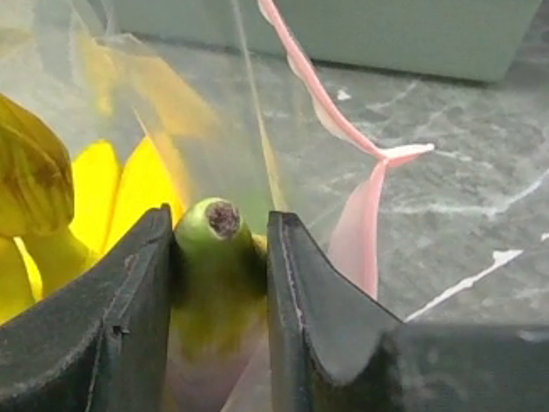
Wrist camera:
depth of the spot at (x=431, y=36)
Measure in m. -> Approx. 0.550 m.
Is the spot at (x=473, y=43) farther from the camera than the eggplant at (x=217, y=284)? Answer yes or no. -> Yes.
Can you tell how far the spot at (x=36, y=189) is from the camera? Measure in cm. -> Approx. 20.6 cm.
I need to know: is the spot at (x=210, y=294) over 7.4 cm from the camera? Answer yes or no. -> Yes.
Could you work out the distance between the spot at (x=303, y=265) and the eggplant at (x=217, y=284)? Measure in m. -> Approx. 0.042 m.
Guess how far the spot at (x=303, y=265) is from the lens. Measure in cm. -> Approx. 11.2 cm.
